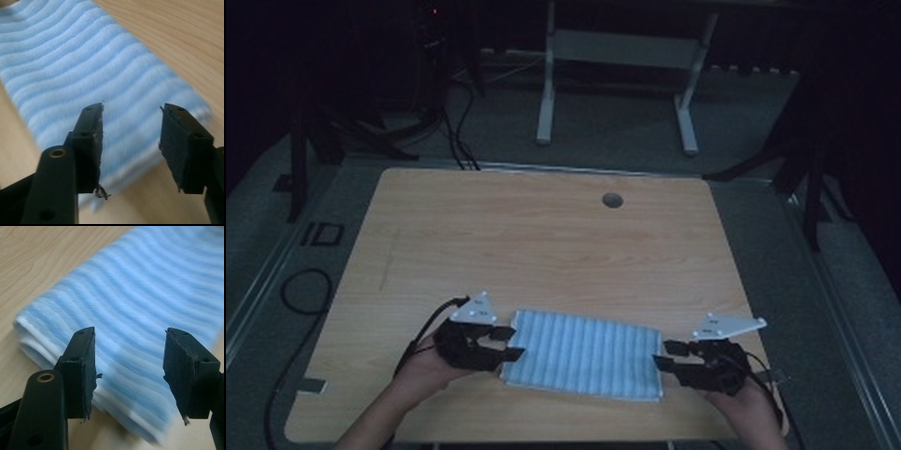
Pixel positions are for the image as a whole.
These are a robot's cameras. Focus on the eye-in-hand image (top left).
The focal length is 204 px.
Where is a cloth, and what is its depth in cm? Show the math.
Position in the image: (78, 70)
Opposite edges: (34, 134), (126, 30)
Apparent span = √((126 - 34)² + (134 - 30)²) = 139 px
Real span ≈ 14.6 cm
Depth = focal length × real span / apparent span = 204 × 14.6 / 139 = 21.4 cm
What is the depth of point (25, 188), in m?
0.07
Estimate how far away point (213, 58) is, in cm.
20.6
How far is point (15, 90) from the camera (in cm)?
20.8
